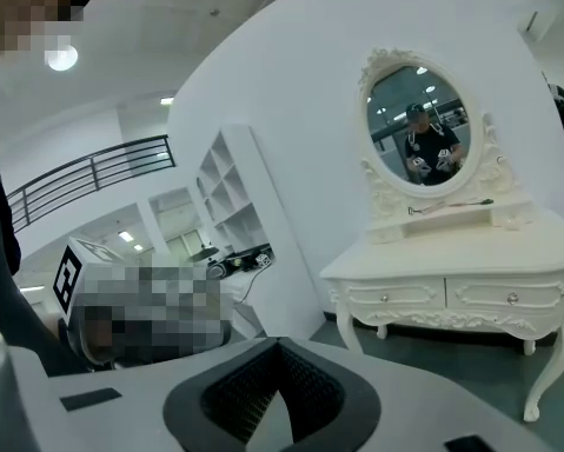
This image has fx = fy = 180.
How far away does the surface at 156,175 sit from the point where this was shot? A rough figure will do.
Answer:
The surface at 156,175 sits about 2.71 m away.
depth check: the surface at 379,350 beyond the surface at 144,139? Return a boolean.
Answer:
false
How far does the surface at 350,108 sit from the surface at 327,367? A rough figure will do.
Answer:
About 1.03 m.
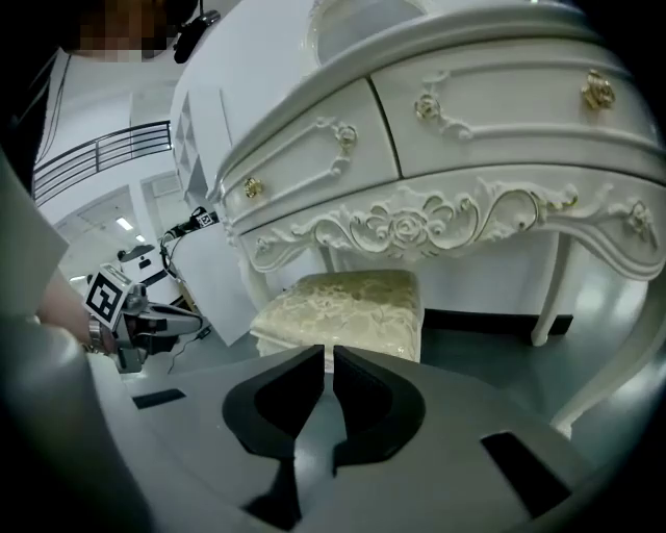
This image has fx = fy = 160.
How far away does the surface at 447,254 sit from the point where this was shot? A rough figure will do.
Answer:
The surface at 447,254 sits about 0.13 m away.
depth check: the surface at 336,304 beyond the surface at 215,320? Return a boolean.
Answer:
false
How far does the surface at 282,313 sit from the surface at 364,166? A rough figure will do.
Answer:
About 0.30 m.
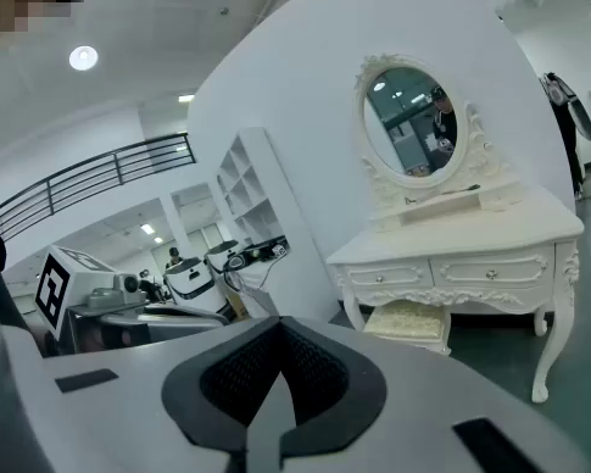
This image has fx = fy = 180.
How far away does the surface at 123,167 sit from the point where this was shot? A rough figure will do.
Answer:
The surface at 123,167 sits about 2.45 m away.
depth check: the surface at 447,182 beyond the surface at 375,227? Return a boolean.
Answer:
false
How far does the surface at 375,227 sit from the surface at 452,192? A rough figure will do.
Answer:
About 0.41 m.
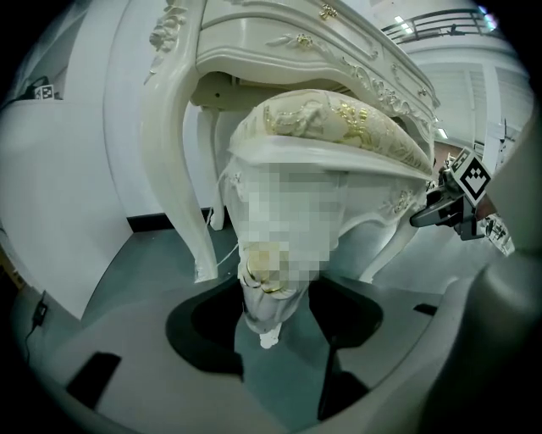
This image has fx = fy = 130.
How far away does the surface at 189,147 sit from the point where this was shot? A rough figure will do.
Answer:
The surface at 189,147 sits about 0.33 m away.
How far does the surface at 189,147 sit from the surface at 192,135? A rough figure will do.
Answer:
About 0.04 m.
